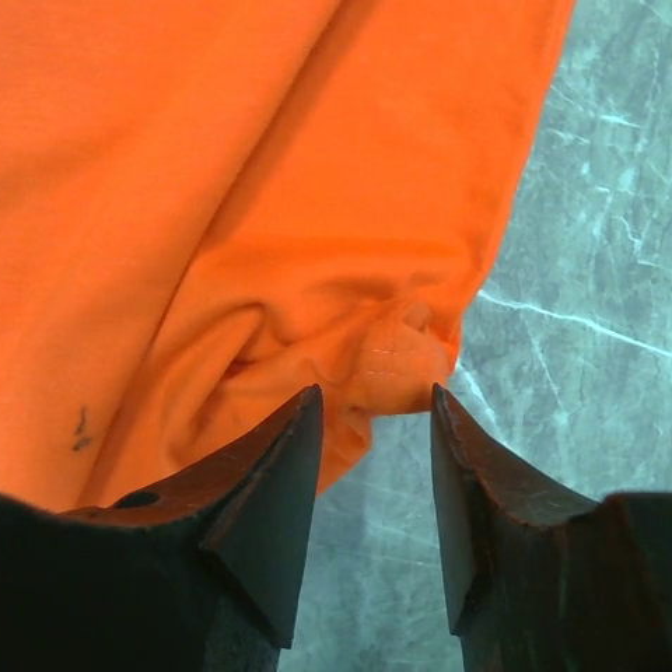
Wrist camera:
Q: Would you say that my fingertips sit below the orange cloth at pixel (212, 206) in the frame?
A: Yes.
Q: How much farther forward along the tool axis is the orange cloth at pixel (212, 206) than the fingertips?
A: Estimated 4.5 centimeters.
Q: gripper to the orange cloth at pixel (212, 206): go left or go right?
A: Left, that's it.
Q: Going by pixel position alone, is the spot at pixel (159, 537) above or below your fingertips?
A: In the shot, the spot at pixel (159, 537) is below the fingertips.
